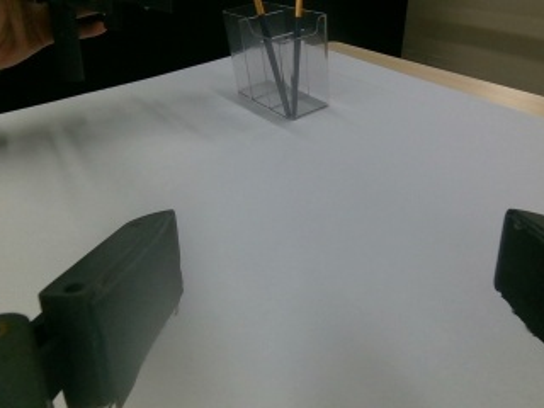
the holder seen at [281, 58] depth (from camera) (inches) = 15
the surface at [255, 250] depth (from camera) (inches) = 10
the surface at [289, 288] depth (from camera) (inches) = 9
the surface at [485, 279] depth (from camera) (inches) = 8
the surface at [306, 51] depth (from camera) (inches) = 15
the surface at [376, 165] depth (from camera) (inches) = 13
